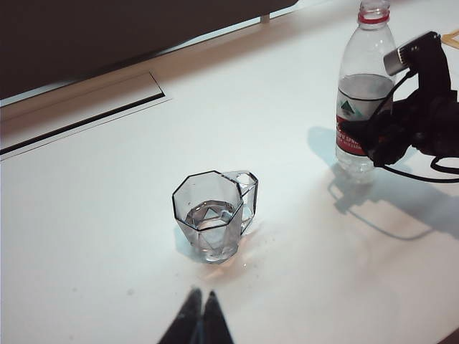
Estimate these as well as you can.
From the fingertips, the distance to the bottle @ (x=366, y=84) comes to fourteen inches.
